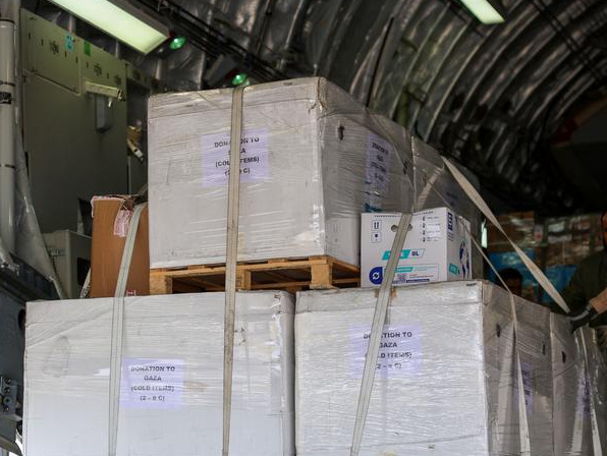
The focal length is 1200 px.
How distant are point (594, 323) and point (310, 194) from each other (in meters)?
2.85

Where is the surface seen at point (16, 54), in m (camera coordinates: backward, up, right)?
(-7.49, 1.09, -1.79)

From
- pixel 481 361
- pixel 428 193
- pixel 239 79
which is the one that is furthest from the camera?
pixel 239 79

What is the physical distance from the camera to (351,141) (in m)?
5.51

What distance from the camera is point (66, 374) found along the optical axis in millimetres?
5336

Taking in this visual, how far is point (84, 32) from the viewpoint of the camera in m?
8.95

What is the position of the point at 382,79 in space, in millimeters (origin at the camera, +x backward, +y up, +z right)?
(-11169, 1380, 735)

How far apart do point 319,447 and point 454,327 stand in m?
0.75

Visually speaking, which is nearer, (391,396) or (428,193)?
(391,396)

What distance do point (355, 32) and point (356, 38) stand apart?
6 centimetres

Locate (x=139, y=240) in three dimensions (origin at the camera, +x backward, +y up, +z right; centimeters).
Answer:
(-585, -6, -80)

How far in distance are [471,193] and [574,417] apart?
4.10 ft

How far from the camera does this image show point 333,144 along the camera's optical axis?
5327 mm

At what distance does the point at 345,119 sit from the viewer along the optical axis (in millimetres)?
5456

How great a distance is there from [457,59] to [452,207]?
5.99 metres

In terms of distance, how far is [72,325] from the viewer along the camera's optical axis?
535cm

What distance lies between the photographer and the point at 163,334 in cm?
521

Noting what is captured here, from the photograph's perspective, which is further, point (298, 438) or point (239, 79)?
point (239, 79)

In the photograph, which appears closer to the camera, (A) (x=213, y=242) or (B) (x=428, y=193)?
(A) (x=213, y=242)

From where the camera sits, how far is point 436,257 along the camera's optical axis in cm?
532

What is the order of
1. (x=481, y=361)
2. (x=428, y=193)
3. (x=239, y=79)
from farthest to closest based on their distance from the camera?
(x=239, y=79), (x=428, y=193), (x=481, y=361)

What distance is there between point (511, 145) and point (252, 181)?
9.69 meters

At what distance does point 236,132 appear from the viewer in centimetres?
534
